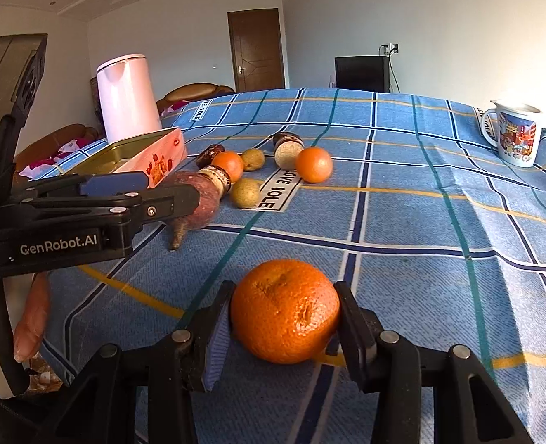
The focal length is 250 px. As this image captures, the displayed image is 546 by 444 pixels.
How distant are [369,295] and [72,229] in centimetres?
14.2

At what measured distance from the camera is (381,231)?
0.167 metres

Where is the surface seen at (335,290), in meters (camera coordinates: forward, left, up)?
(0.103, -0.027, -0.029)

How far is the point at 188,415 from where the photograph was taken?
0.149 ft

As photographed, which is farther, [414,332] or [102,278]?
[102,278]

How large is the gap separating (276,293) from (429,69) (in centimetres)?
165.4

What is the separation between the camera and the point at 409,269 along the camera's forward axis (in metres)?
0.134

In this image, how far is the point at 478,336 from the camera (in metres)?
0.086

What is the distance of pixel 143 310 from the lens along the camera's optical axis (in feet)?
0.425

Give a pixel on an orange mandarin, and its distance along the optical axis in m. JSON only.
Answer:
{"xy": [286, 311], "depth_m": 0.088}

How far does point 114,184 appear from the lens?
16.7cm

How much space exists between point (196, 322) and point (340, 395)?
0.064 meters

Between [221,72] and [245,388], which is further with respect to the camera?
[221,72]

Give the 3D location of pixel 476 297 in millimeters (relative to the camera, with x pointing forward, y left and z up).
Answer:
(103, -113, -43)

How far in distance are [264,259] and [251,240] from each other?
22 mm

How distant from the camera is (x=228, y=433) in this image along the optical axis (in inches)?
2.83

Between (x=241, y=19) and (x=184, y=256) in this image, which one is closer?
(x=184, y=256)

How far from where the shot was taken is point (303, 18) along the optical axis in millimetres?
2644
